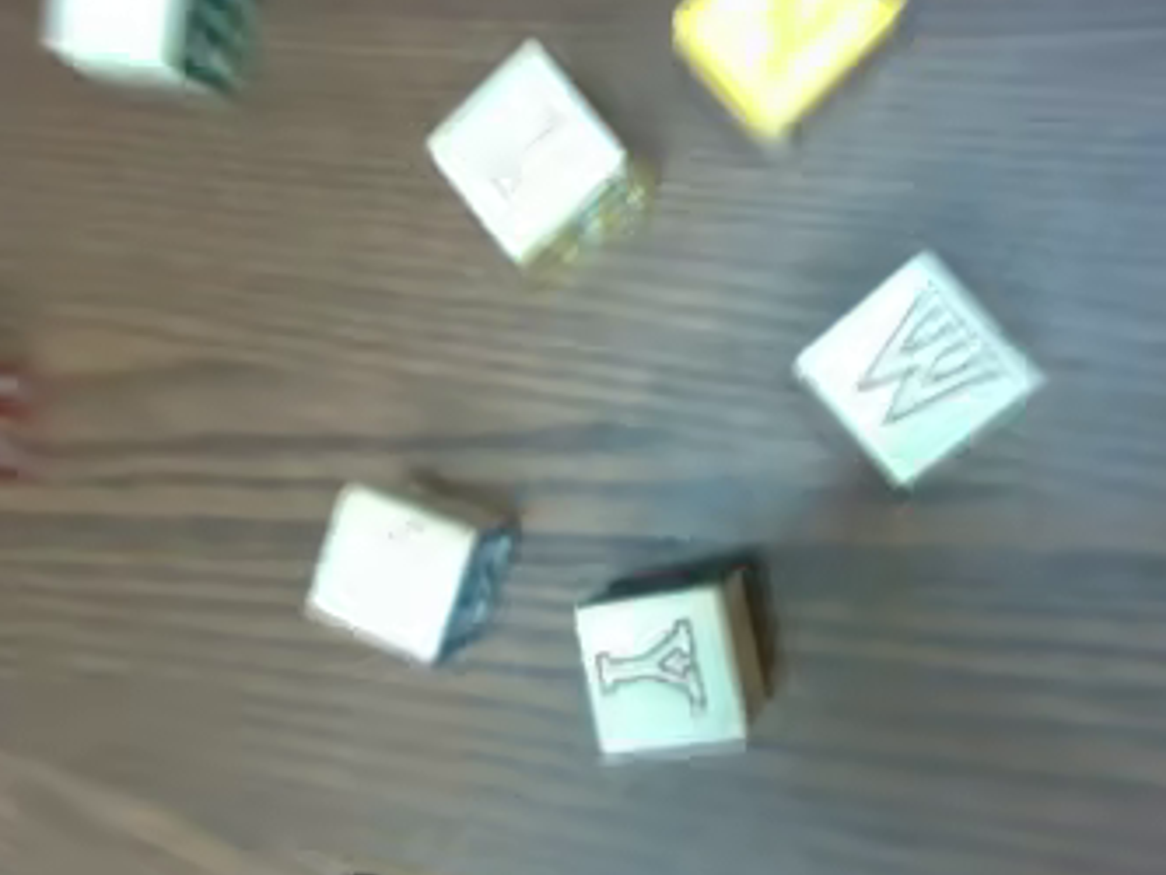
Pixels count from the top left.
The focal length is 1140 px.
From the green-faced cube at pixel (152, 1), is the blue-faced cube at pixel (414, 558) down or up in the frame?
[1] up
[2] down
2

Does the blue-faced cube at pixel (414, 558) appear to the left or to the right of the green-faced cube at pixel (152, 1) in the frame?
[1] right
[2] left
1

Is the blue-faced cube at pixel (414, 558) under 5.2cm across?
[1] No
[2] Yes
2

